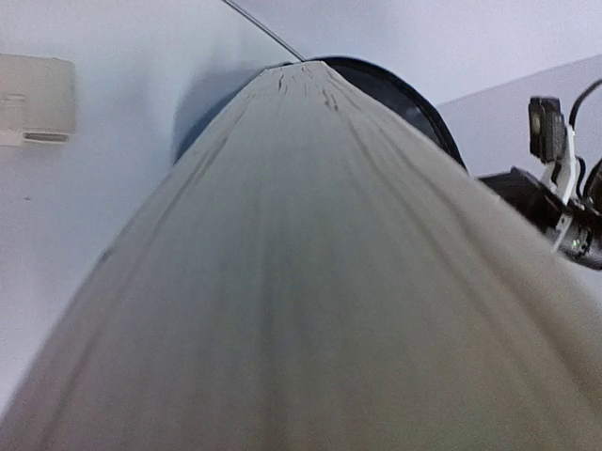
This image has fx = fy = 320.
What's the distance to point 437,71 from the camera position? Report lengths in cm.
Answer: Point 437,71 sits 65.5 centimetres from the camera.
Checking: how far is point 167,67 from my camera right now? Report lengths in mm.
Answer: From the viewpoint of this photo, point 167,67 is 306 millimetres away.
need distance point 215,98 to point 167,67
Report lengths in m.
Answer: The actual distance between point 215,98 and point 167,67 is close to 0.072 metres.
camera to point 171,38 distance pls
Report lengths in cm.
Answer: Point 171,38 appears at a camera distance of 31.8 centimetres.
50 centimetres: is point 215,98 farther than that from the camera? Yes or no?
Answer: no
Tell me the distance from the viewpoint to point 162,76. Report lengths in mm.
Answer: The camera is separated from point 162,76 by 298 millimetres.
